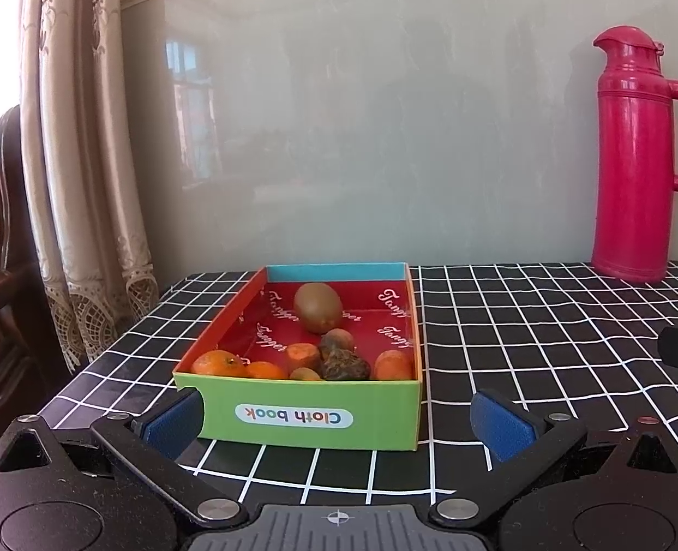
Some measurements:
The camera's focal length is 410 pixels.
The spot at pixel (639, 251) lies at roughly 483 millimeters from the camera.
Measured in 3D, the distance from the spot at pixel (47, 106) to the spot at pixel (551, 466) is 734 millimeters.
In camera coordinates, the spot at pixel (146, 37) has a depth of 600 millimeters.
The range from the camera to the spot at pixel (563, 49) is 512 millimeters.
The depth of the spot at pixel (551, 466) is 68 millimeters.
Measured point to point, the spot at pixel (639, 251) and the spot at pixel (146, 37) are 901 millimeters apart.
